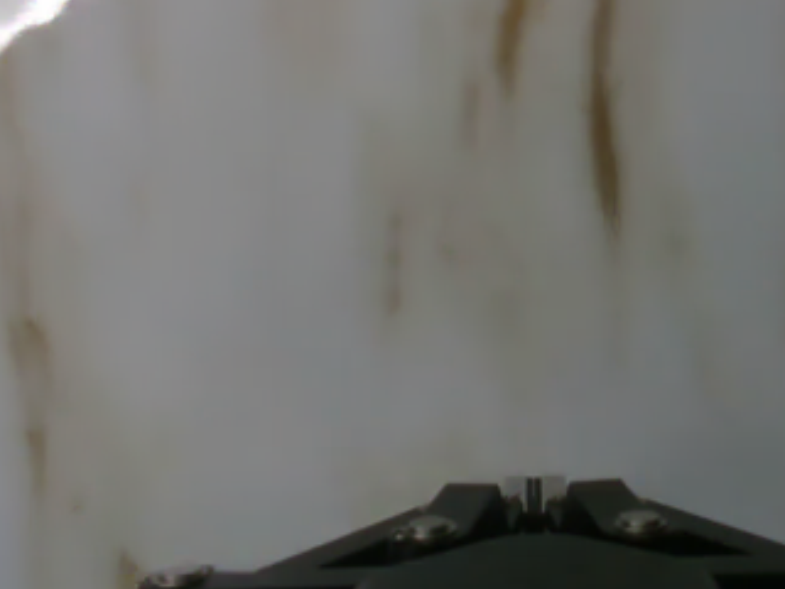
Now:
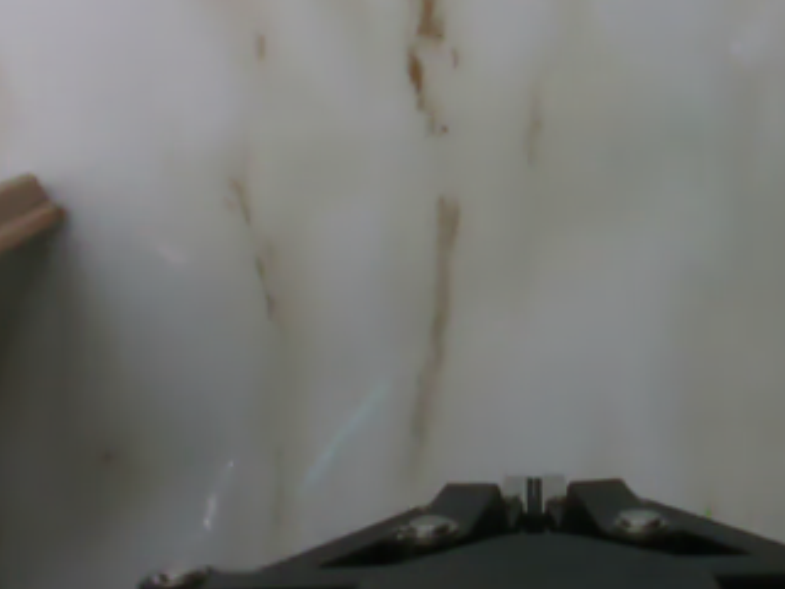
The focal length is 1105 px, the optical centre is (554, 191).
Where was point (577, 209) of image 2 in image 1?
out of view
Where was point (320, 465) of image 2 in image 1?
out of view
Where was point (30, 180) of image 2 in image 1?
out of view
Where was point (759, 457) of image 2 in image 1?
out of view
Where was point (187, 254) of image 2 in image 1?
out of view
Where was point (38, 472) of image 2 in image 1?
out of view
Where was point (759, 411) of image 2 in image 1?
out of view
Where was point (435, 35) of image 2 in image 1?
out of view
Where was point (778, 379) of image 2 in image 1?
out of view
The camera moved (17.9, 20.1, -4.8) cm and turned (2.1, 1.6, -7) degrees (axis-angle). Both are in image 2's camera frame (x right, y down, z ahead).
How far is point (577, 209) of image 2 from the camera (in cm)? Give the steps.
Match in image 1: out of view, so can't triangulate
Estimated depth ~ 33.3 cm
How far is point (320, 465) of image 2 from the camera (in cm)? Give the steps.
Match in image 1: out of view, so can't triangulate
Estimated depth ~ 32.5 cm
